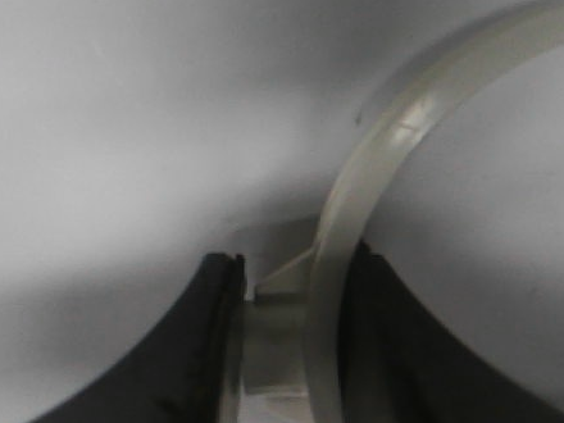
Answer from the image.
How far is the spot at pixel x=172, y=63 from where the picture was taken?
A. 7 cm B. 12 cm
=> B.
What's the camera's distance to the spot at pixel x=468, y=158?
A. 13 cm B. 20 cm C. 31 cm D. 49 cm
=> A.
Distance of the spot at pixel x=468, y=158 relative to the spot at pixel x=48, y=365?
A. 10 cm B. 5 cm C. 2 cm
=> A.
